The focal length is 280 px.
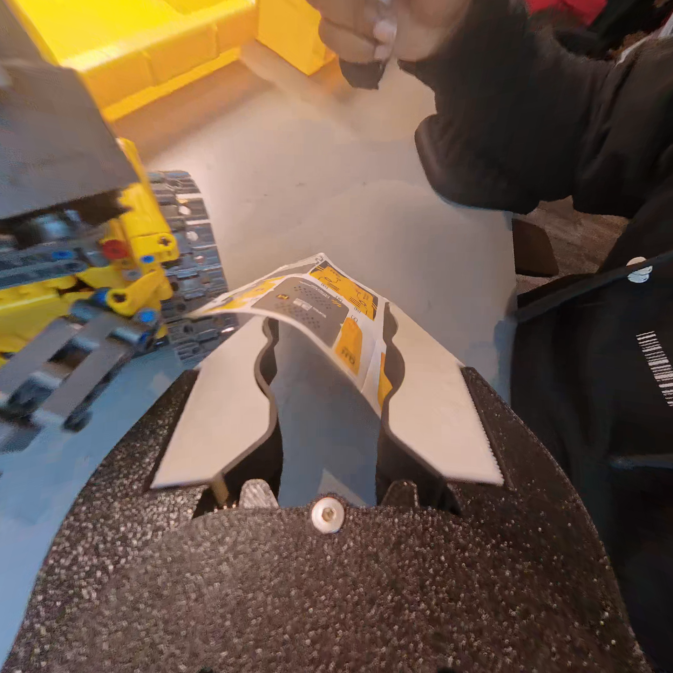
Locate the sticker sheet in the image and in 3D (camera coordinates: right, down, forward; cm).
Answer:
(327, 306), at (-0.5, -1.6, 14.9)

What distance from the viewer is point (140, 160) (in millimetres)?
237

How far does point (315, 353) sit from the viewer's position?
0.22 m

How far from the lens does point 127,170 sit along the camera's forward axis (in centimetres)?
7.6

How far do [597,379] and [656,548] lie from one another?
103 mm

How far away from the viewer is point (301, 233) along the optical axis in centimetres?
25.8

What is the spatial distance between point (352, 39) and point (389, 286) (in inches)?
6.81

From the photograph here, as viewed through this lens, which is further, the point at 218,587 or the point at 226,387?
the point at 226,387

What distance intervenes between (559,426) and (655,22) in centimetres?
364.2

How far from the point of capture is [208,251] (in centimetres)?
15.6

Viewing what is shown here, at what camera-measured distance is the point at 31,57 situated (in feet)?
0.21

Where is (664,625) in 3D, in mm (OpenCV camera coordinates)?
(198, 174, 170)

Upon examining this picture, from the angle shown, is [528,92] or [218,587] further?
[528,92]

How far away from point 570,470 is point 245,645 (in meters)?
0.26

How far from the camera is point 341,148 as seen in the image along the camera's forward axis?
31.1cm

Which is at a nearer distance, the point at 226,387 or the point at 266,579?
the point at 266,579

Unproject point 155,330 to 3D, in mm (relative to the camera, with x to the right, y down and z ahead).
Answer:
(-72, -2, 112)

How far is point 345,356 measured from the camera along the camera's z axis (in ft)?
0.45
